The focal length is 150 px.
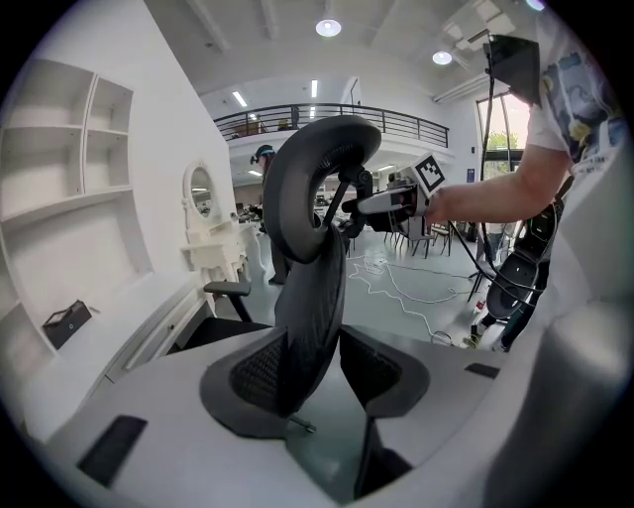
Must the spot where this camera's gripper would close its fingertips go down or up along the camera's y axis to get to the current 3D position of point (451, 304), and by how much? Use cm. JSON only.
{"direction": "down", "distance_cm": 52.0}

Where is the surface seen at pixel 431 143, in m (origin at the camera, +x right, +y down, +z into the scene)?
(3.674, -3.450, 3.402)

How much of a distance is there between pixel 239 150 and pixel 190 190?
3283mm

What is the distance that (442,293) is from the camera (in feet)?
4.762

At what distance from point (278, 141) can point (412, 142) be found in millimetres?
3879

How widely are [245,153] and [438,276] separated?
510.1 cm

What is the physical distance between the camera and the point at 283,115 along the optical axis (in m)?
3.476

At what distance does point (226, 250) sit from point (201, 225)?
504 millimetres

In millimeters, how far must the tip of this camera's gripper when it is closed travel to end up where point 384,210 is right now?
220

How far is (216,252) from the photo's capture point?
3.782 ft

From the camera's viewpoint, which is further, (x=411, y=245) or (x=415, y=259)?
(x=411, y=245)

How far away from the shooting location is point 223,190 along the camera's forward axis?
6.073 feet

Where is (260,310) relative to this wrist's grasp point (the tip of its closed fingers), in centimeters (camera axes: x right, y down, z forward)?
(-59.8, 56.4, 136.5)

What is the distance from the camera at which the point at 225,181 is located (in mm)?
1908

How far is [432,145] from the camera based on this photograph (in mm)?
3424

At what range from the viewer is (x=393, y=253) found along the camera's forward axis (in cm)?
263.3

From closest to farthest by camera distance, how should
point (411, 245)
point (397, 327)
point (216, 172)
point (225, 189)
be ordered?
point (397, 327) → point (216, 172) → point (225, 189) → point (411, 245)

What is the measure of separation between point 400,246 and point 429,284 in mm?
1446

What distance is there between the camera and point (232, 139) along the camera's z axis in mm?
3438

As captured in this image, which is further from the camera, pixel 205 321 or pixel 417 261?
pixel 417 261

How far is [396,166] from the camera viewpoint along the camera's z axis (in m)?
5.353

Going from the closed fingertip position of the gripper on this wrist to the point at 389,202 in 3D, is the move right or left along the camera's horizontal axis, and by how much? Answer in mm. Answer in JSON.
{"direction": "right", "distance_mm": 123}

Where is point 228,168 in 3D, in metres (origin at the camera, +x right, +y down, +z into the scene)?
(-1.379, -1.326, 1.987)

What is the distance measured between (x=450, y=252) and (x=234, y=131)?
6.490 m

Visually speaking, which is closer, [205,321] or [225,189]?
[205,321]

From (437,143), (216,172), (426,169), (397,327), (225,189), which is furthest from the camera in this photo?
(437,143)

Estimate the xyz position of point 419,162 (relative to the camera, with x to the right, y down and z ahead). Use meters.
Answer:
(0.178, -0.154, 0.203)
